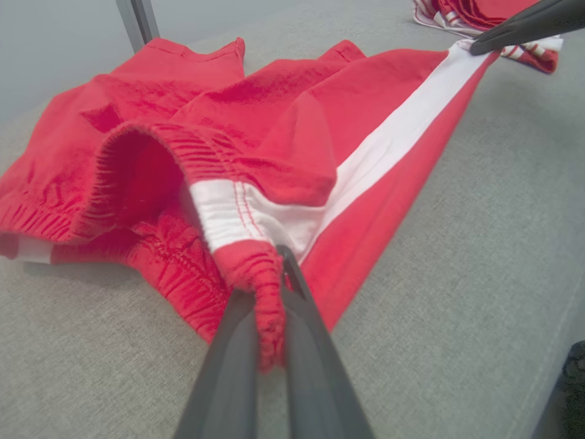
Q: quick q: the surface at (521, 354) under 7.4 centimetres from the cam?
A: no
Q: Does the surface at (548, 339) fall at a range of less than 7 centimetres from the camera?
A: no
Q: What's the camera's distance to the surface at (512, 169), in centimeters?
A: 22.9 centimetres
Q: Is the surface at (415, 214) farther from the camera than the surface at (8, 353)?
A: yes
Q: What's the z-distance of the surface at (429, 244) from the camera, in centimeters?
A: 19.6 centimetres
